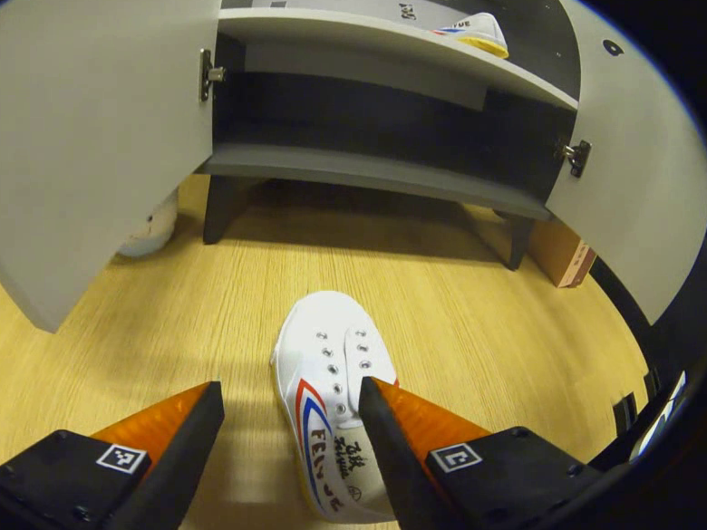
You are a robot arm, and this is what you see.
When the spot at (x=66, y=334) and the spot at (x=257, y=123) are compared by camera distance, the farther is the spot at (x=257, y=123).
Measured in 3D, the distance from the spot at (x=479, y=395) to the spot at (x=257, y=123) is twenty inches.
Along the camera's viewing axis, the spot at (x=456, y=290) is fifteen inches out.
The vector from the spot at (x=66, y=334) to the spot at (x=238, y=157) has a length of eleven inches.
